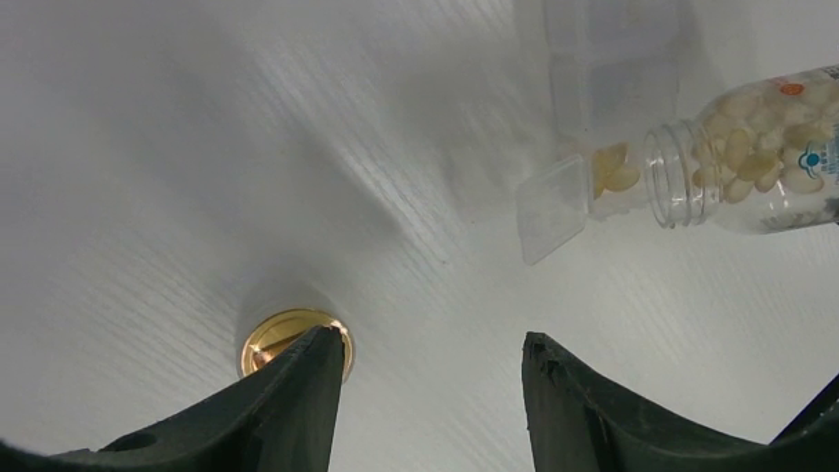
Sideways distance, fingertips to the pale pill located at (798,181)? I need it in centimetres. right by 11.1 cm
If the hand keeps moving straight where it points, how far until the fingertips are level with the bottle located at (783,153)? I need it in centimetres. 5.0 cm
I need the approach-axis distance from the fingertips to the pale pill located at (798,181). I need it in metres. 0.043 m
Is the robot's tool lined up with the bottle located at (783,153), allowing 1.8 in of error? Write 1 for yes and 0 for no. 0
